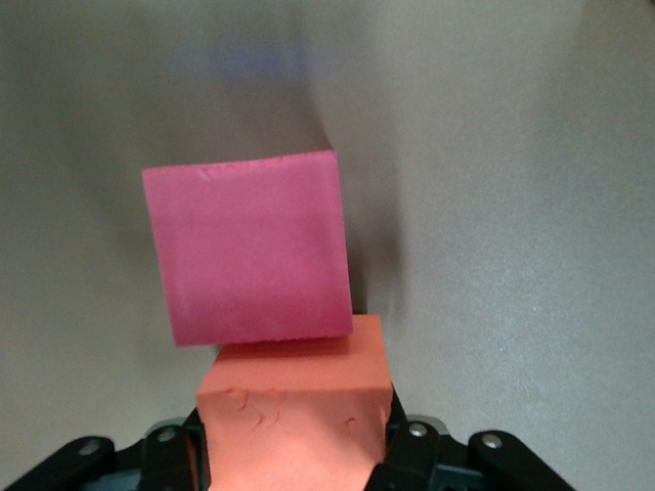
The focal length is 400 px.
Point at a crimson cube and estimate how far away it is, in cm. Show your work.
Pixel: (246, 247)
Edge pixels: (159, 261), (344, 242)
Span in pixels = √((344 − 159)² + (261 − 242)²) = 186 px
True span ≈ 5.9 cm
Depth = focal length × true span ÷ span in pixels = 400 × 5.9 ÷ 186 = 12.7 cm
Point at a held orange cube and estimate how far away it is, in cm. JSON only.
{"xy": [297, 409], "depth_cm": 11.7}
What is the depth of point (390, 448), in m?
0.101
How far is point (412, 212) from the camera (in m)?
0.175
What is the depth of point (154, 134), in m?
0.181
